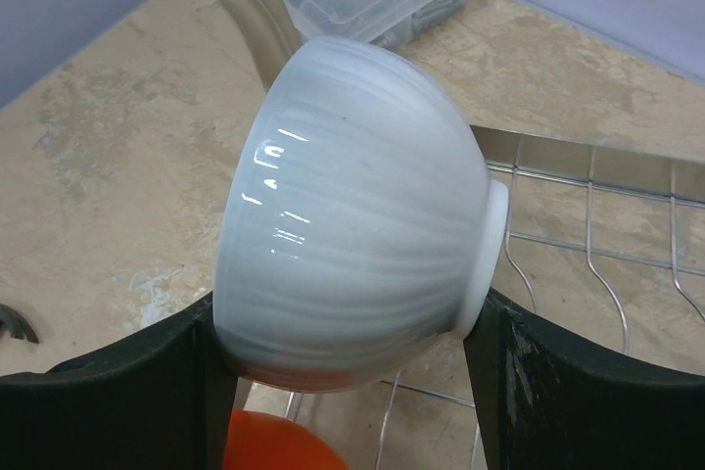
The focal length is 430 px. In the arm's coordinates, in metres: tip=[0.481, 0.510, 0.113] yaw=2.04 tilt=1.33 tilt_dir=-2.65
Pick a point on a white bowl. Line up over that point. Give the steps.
White bowl: at (367, 210)
Where the gripper would land: (354, 285)
Gap right in the image ≈ 0.008 m
Gap up in the image ≈ -0.003 m
Image right, in the arm's axes = (cos(yaw), sin(yaw)) = (cos(2.04), sin(2.04)) = (-0.452, 0.892)
Image up, in the arm's axes = (-sin(yaw), cos(yaw)) = (-0.892, -0.452)
Move = gap right × image right + gap up × image up = 0.008 × (-0.452, 0.892) + (-0.003) × (-0.892, -0.452) = (-0.001, 0.008) m
Goal = tip + move = (0.481, 0.510) + (-0.001, 0.008) = (0.480, 0.518) m
Length of the move = √((-0.001)² + 0.008²) = 0.008 m
Lined up before the move (within 0.02 m)? 0.008 < 0.02, so yes
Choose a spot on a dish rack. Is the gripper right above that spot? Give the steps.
Dish rack: at (673, 200)
Where the gripper would land: (354, 285)
Gap right in the image ≈ 0.188 m
Gap up in the image ≈ 0.083 m
Image right, in the arm's axes = (cos(yaw), sin(yaw)) = (cos(2.04), sin(2.04)) = (-0.452, 0.892)
Image up, in the arm's axes = (-sin(yaw), cos(yaw)) = (-0.892, -0.452)
Move = gap right × image right + gap up × image up = 0.188 × (-0.452, 0.892) + 0.083 × (-0.892, -0.452) = (-0.159, 0.130) m
Goal = tip + move = (0.481, 0.510) + (-0.159, 0.130) = (0.322, 0.640) m
Length of the move = √((-0.159)² + 0.130²) = 0.205 m
Lined up (within 0.02 m)? 0.205 ≥ 0.02, so no
